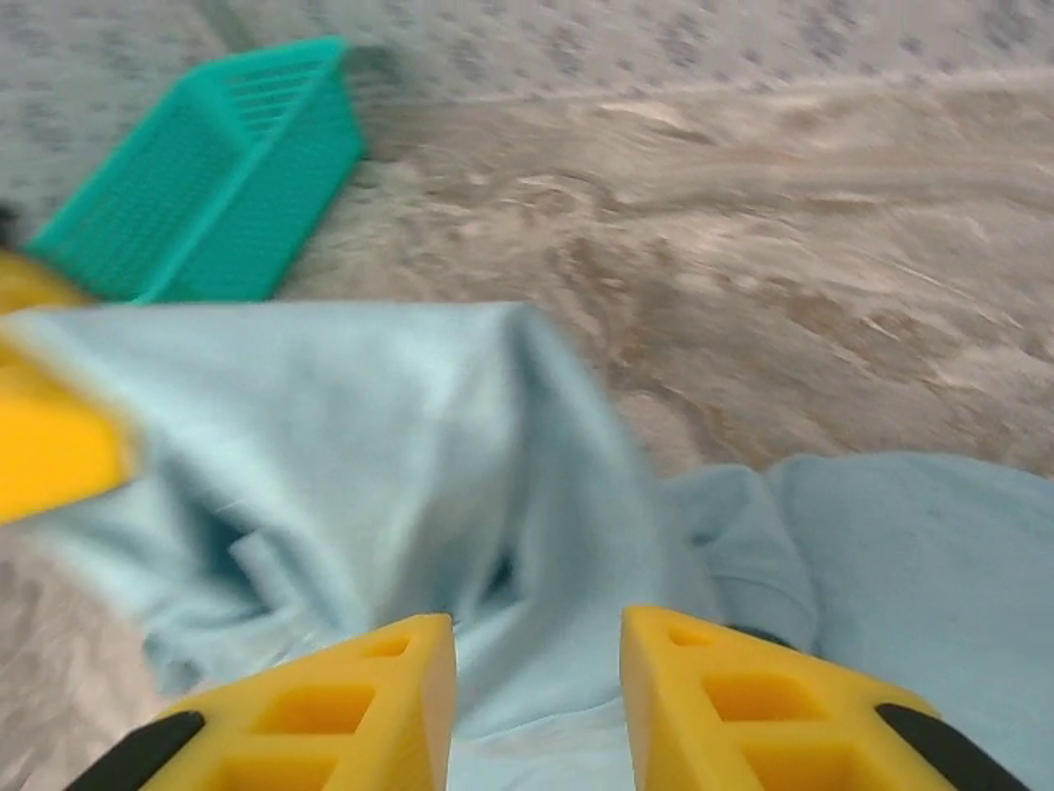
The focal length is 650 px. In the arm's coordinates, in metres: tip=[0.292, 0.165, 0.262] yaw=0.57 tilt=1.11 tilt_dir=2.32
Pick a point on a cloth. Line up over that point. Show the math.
Cloth: at (359, 468)
Where the gripper would land: (733, 789)
Error right in the picture ≈ -0.034 m
Error up in the picture ≈ 0.035 m
Picture right, in the arm's axes = (cos(yaw), sin(yaw)) = (cos(0.57), sin(0.57)) = (0.842, 0.540)
Picture up, in the arm's axes = (-sin(yaw), cos(yaw)) = (-0.540, 0.842)
Move = error right × picture right + error up × picture up = -0.034 × (0.842, 0.540) + 0.035 × (-0.540, 0.842) = (-0.048, 0.011) m
Goal = tip + move = (0.292, 0.165) + (-0.048, 0.011) = (0.244, 0.176) m
Distance to move = √((-0.048)² + 0.011²) = 0.049 m
Lined up already (within 0.02 m)? 0.049 ≥ 0.02, so no
